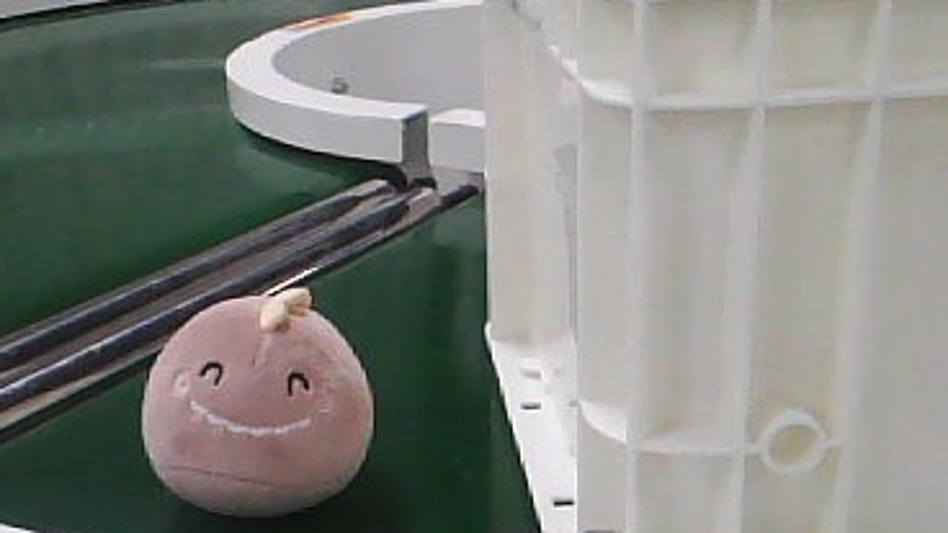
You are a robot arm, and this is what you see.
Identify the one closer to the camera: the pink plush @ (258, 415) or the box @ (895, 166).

Pretty sure it's the box.

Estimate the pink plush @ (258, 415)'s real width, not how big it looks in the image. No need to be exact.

Looks like 8 cm.

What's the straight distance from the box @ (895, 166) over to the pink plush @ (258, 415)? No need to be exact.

Roughly 22 cm.

